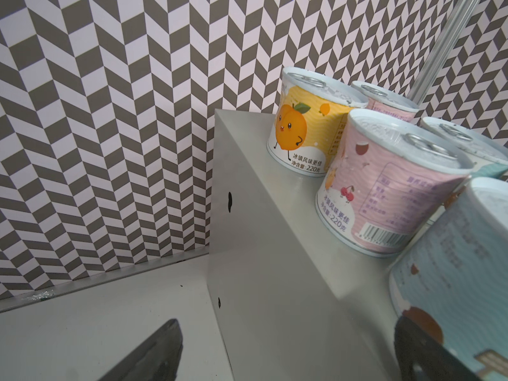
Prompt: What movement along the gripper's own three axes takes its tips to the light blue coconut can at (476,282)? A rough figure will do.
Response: right: 8 centimetres; up: 3 centimetres; forward: 0 centimetres

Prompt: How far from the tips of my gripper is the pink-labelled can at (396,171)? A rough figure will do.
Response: roughly 9 centimetres

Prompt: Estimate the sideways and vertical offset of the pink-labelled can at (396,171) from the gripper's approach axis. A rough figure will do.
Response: right: 6 centimetres; up: 6 centimetres

